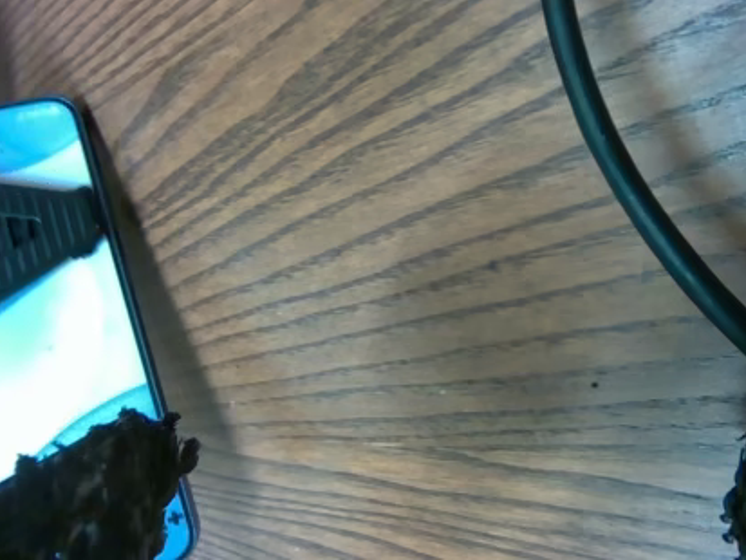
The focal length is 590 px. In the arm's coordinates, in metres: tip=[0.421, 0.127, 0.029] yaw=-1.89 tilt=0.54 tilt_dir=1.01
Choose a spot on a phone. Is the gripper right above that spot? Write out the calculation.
Phone: pixel (31, 367)
Spot straight below the gripper: (555, 346)
Gap right in the image ≈ -0.161 m
Gap up in the image ≈ -0.036 m
Image right, in the arm's axes = (cos(yaw), sin(yaw)) = (cos(-1.89), sin(-1.89)) = (-0.314, -0.949)
Image up, in the arm's axes = (-sin(yaw), cos(yaw)) = (0.949, -0.314)
Move = gap right × image right + gap up × image up = -0.161 × (-0.314, -0.949) + (-0.036) × (0.949, -0.314) = (0.016, 0.164) m
Goal = tip + move = (0.421, 0.127) + (0.016, 0.164) = (0.437, 0.291) m
Length of the move = √(0.016² + 0.164²) = 0.165 m
Lined up (within 0.02 m)? 0.165 ≥ 0.02, so no
